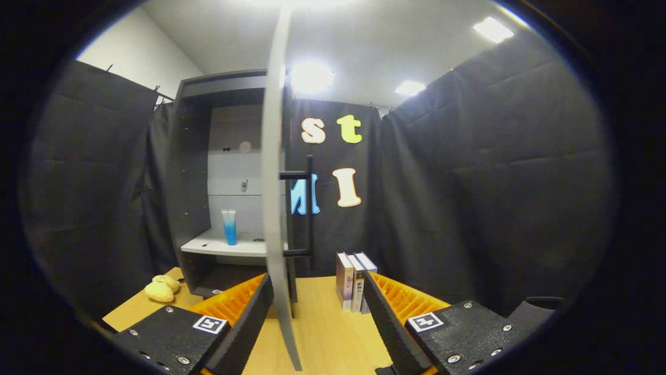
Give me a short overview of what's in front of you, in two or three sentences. A tall grey cabinet stands open on a wooden surface, with its door seen nearly edge-on and a blue tumbler on a shelf inside. Dark curtains hang behind and to the sides, with large colourful letters on the back one. A few upright books stand to the right of the door, and a pale yellow object lies to the left of the cabinet.
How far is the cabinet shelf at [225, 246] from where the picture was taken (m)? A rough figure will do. around 0.51 m
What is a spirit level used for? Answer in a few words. Checking if surfaces are level
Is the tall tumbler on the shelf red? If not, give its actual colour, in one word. Blue
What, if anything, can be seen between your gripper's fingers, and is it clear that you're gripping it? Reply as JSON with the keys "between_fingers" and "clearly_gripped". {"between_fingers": "edge of an open cabinet door", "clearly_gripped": false}
